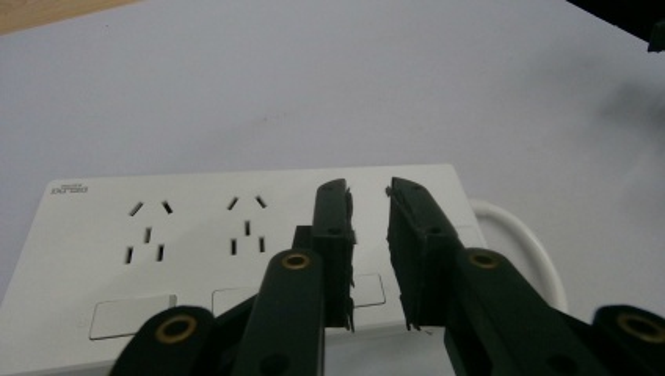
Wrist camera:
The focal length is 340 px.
**Question:** Which one is closer to the lens, the white power strip at (196, 242) or the spot at (50, 130), in this image?
**Answer:** white power strip at (196, 242)

**Question:** Which one is closer to the lens, the spot at (65, 321) or the spot at (347, 113), in this image?
**Answer:** spot at (65, 321)

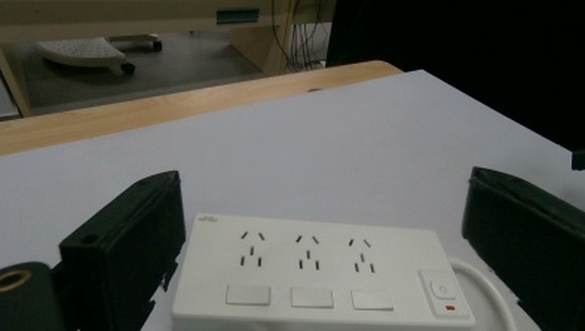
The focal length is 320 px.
**Question:** Which one is closer to the lens, the strip at (316, 276) or the spot at (12, 88), in this image?
**Answer:** strip at (316, 276)

**Question:** Which one is closer to the lens, the spot at (268, 104) or the spot at (260, 55), in this image?
**Answer:** spot at (268, 104)

